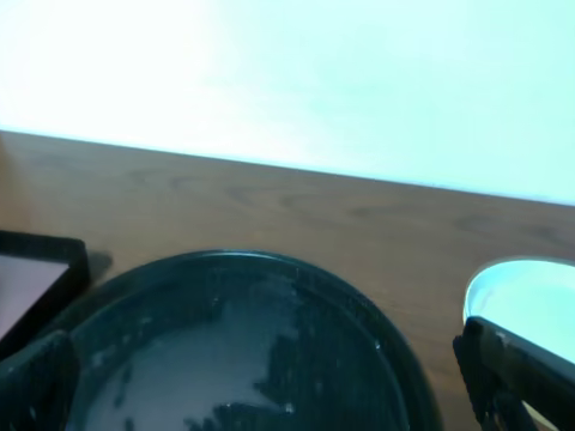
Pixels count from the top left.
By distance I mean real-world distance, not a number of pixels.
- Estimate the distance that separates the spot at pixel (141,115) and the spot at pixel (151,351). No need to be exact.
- 501 mm
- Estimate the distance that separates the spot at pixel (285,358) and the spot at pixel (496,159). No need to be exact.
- 408 mm
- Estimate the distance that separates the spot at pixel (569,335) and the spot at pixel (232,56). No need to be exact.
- 538 mm
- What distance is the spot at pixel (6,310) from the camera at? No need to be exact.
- 402 mm
